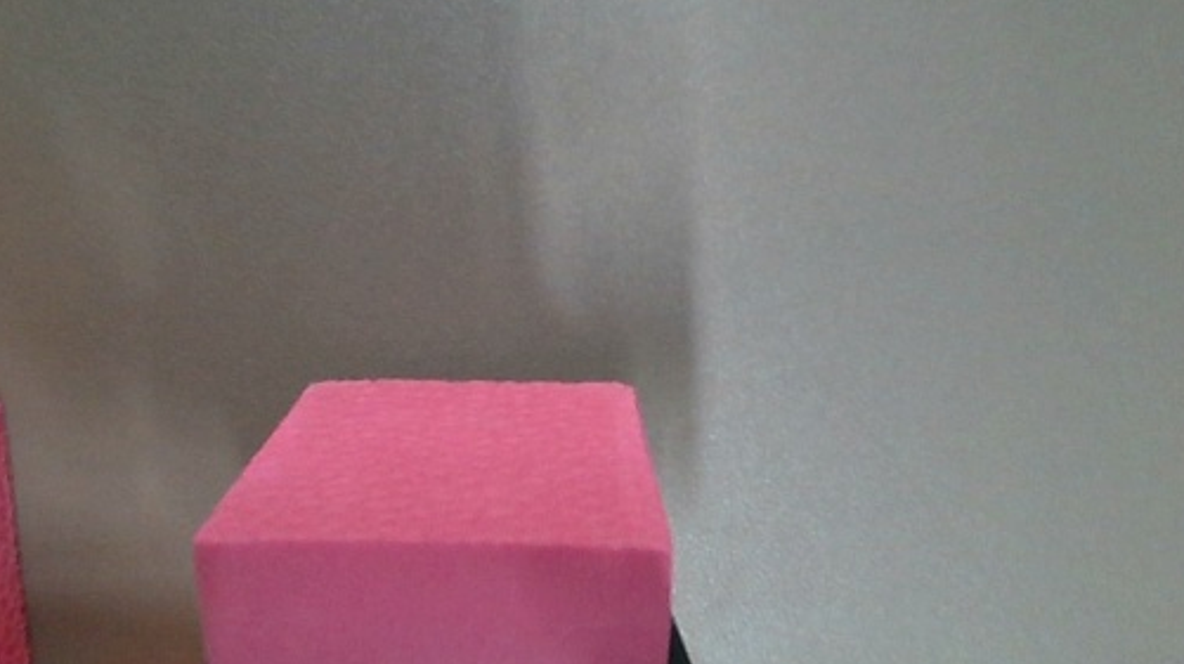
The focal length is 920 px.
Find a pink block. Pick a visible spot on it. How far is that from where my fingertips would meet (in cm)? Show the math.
Where the fingertips would meet: at (460, 622), depth: about 16.4 cm
Pink block: at (433, 568), depth: about 10.7 cm
Ahead = object depth - fingertip depth = 10.7 - 16.4 = -5.7 cm
Right of the fingertips: about 0.1 cm
Down from the fingertips: about -2.7 cm
Distance = sqrt(ahead^2 + right^2 + down^2) = sqrt((-5.7)^2 + 0.1^2 + (-2.7)^2) = 6.3 cm
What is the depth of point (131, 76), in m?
0.177
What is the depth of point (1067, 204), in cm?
18.0
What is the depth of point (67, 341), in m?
0.182
